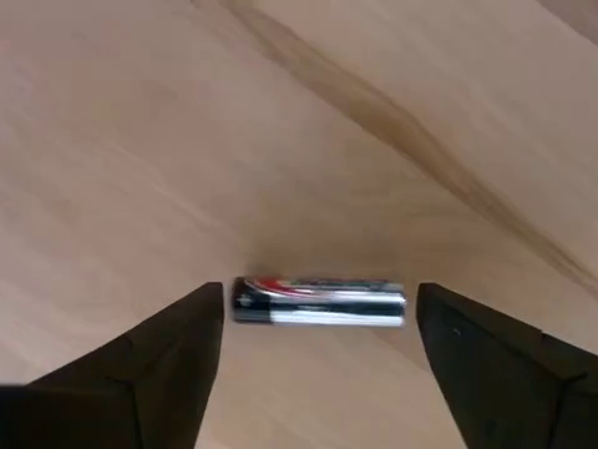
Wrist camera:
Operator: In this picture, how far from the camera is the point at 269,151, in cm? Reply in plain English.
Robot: Along the camera's viewing axis, the point at 269,151 is 11.7 cm out.
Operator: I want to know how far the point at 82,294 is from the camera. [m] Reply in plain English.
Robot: Measured from the camera, the point at 82,294 is 0.139 m away.
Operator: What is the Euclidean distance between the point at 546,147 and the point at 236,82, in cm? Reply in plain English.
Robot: The Euclidean distance from the point at 546,147 to the point at 236,82 measures 8.5 cm.
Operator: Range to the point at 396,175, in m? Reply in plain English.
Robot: The distance from the camera to the point at 396,175 is 0.113 m.
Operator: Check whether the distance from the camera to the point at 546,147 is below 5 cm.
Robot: nope
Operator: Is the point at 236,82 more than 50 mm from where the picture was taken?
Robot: yep
